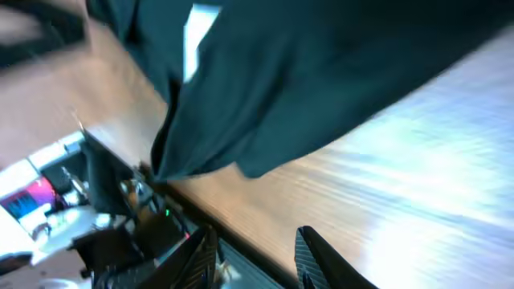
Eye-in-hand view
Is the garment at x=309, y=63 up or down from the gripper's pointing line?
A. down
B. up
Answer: B. up
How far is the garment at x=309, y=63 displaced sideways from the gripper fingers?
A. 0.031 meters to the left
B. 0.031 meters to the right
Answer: B. 0.031 meters to the right
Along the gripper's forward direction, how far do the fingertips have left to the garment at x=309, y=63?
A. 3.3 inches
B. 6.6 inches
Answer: A. 3.3 inches
